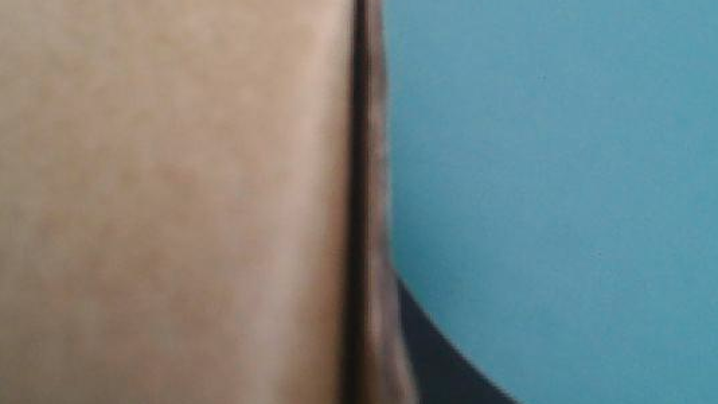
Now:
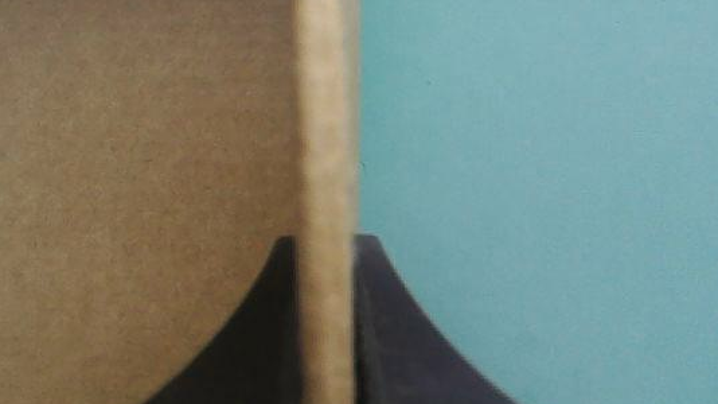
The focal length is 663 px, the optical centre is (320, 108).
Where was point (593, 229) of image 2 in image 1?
[698, 86]
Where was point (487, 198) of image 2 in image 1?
[537, 14]
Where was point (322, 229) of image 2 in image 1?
moved
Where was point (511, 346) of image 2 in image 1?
[532, 249]
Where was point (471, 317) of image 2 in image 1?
[478, 198]
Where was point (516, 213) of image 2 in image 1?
[581, 45]
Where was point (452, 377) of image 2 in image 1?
on the gripper
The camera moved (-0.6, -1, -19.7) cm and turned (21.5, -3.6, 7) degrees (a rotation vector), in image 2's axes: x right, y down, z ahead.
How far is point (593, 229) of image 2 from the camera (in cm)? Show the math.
Match in image 1: (698, 86)
Lens distortion: small
Without the rotation = (698, 86) rotated by (-21.5, 3.6, -7) degrees = (785, 293)
Parallax in x = 785 - 593 = 192 px
Pixels from centre = 785 - 320 = 465 px
Depth = (focal length · move right - pixels from centre · move ahead) / parallax = (663 · (-0.6) - 465 · (-19.7)) / 192 = (-397.8 - (-9160.5)) / 192 = 8762.7 / 192 = 45.6 cm
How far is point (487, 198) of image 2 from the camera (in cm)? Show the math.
Match in image 1: (537, 14)
Lens distortion: small
Without the rotation = (537, 14) rotated by (-21.5, 3.6, -7) degrees = (589, 237)
Parallax in x = 589 - 487 = 102 px
Pixels from centre = 589 - 320 = 269 px
Depth = (focal length · move right - pixels from centre · move ahead) / parallax = (663 · (-0.6) - 269 · (-19.7)) / 102 = (-397.8 - (-5299.3)) / 102 = 4901.5 / 102 = 48.1 cm
